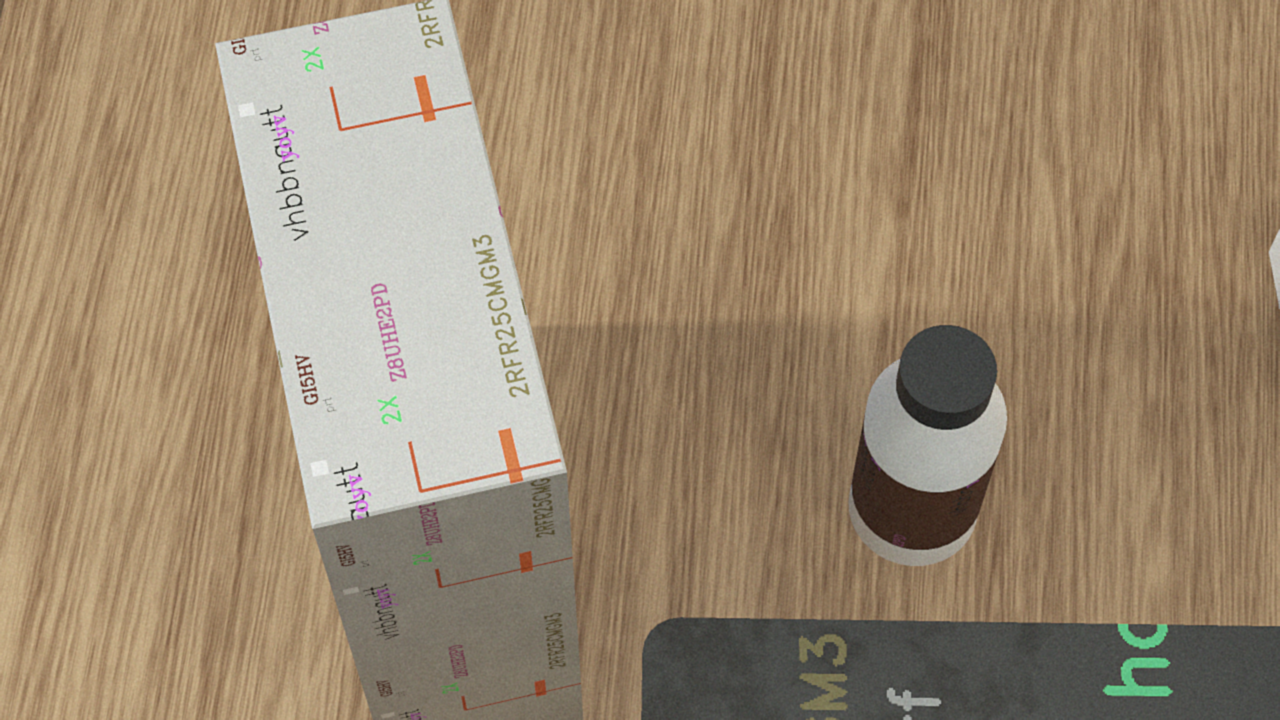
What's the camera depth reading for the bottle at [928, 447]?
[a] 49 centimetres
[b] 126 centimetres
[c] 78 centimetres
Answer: [c]
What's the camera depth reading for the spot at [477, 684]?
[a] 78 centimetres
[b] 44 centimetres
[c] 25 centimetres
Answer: [a]
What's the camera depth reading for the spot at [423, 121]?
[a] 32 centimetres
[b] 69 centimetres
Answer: [b]
